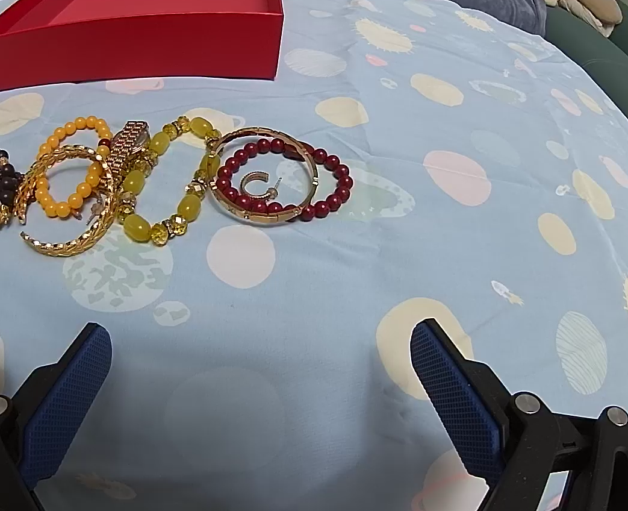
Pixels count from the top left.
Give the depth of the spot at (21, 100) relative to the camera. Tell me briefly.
Depth: 189 mm.
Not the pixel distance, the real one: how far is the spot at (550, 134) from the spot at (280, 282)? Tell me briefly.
They're about 290 mm apart.
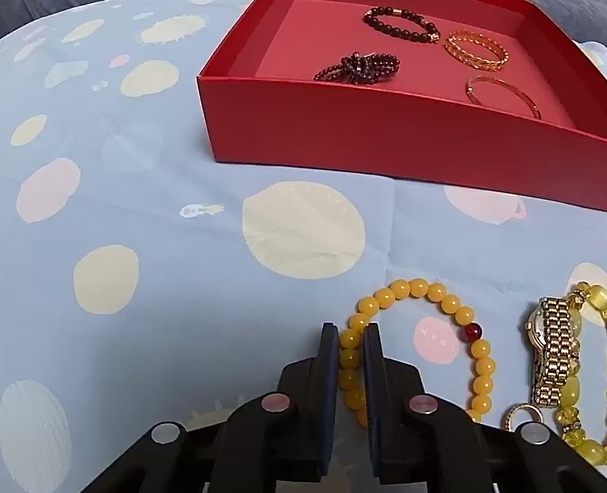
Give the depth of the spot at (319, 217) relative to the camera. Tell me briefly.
Depth: 155 mm.
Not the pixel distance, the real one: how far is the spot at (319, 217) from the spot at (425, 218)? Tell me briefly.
They're about 48 mm apart.
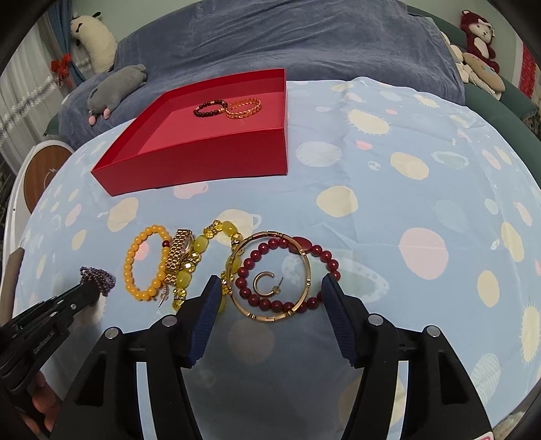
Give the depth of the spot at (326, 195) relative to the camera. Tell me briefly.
Depth: 172 mm.
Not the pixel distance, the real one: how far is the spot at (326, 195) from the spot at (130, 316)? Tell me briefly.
They're about 193 mm apart.
